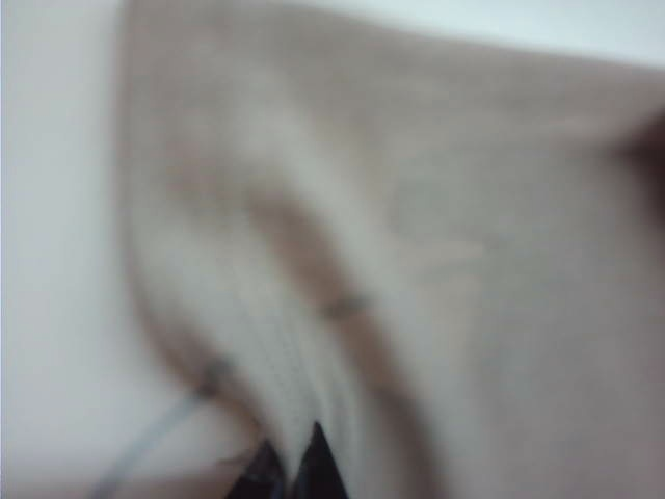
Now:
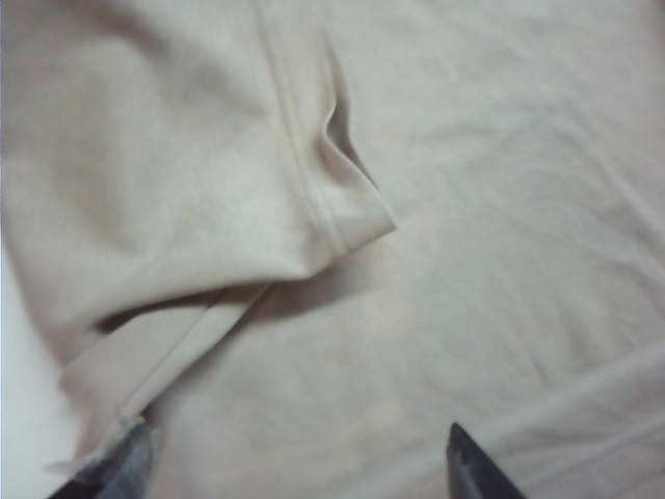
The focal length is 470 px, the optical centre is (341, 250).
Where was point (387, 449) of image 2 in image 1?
out of view
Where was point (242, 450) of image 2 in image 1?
out of view
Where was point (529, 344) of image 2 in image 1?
out of view
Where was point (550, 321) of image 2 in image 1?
out of view
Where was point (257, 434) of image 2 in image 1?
out of view
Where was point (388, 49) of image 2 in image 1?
out of view
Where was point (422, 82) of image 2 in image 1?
out of view
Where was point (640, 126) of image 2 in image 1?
out of view
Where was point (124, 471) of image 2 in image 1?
on the gripper
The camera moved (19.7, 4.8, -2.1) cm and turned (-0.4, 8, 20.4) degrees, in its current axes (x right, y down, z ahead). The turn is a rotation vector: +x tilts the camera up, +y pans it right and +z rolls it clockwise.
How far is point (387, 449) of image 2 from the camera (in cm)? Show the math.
Match in image 1: out of view, so can't triangulate
Estimated depth ≈ 19.7 cm
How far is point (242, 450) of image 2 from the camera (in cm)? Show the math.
Match in image 1: out of view, so can't triangulate
Estimated depth ≈ 18.1 cm
